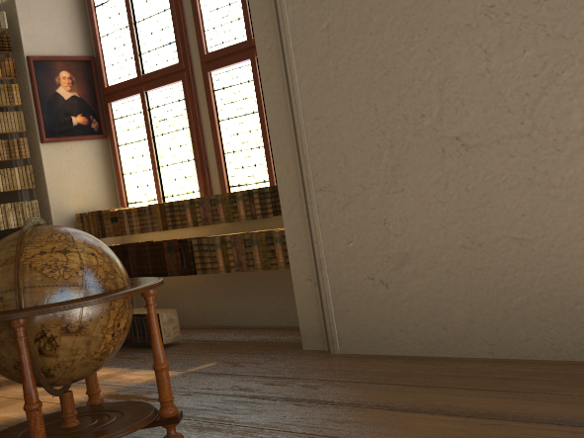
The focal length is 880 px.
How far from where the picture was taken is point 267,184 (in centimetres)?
893

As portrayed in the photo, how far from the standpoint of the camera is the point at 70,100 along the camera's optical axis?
10.6 metres

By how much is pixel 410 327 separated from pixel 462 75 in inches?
75.8

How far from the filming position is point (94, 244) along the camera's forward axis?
4957 mm

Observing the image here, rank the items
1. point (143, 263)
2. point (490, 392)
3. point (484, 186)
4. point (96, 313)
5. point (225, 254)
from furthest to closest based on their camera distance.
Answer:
point (143, 263) > point (225, 254) > point (484, 186) > point (490, 392) > point (96, 313)

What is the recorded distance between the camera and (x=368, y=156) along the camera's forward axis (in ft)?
21.7

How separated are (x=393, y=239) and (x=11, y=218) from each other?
5165mm

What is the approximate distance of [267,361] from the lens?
7297mm

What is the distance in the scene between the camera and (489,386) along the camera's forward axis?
531cm

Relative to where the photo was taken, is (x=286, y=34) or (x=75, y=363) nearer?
(x=75, y=363)

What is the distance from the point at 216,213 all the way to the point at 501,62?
146 inches

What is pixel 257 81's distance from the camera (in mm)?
8725

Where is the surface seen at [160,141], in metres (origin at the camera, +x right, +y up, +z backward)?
(-1.49, 0.88, -10.13)

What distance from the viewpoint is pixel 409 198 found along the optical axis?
6.39 m

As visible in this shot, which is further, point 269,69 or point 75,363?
point 269,69

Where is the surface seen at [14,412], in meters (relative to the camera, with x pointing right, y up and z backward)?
(-2.14, -1.50, -6.94)

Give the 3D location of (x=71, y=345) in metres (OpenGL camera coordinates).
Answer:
(-1.16, -0.67, -4.71)

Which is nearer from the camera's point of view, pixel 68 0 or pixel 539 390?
pixel 539 390

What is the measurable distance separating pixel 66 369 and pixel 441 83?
10.2 ft

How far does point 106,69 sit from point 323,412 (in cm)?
658

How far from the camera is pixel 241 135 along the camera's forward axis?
9.12 metres

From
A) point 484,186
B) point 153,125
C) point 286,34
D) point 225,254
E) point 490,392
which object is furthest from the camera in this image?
point 153,125

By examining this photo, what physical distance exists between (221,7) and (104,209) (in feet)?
10.1
